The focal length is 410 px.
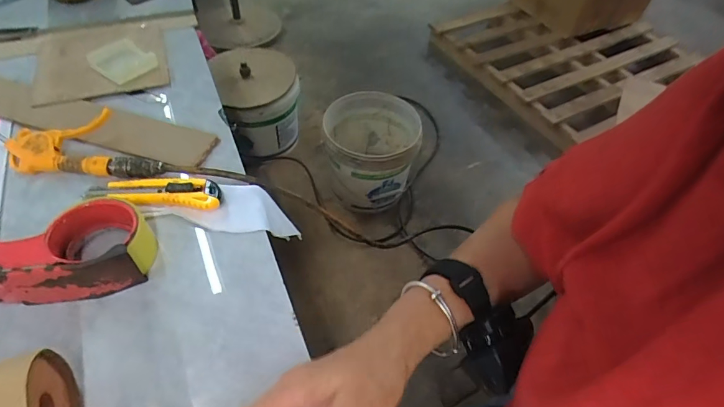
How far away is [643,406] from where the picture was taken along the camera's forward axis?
0.563 ft

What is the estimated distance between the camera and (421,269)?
4.279 feet

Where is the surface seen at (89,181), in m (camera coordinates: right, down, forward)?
(-0.329, -0.027, 0.496)

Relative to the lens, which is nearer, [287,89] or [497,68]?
[287,89]

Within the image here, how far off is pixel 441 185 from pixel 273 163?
641mm

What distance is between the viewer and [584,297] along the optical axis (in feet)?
0.771

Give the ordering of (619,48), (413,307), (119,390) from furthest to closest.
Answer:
(619,48), (119,390), (413,307)

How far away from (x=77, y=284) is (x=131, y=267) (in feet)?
0.156

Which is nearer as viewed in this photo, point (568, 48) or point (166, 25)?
point (166, 25)

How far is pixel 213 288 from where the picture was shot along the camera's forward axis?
41.3 cm

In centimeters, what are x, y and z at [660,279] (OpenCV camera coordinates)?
(14.8, 3.7, 20.3)

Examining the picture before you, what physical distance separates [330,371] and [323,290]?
1007 millimetres

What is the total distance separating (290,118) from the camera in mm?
1465

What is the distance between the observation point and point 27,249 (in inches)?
14.75

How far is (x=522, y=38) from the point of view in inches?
85.05

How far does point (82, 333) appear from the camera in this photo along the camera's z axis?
38.7cm

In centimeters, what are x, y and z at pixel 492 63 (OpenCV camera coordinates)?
(63.1, -67.3, 197.8)

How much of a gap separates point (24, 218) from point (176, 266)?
19.7 centimetres

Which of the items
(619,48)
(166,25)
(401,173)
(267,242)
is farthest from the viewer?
(619,48)

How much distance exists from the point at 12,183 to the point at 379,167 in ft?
2.826

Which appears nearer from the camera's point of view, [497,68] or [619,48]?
[497,68]

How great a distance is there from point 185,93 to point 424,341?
1.671 ft

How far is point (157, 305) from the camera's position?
0.404 m
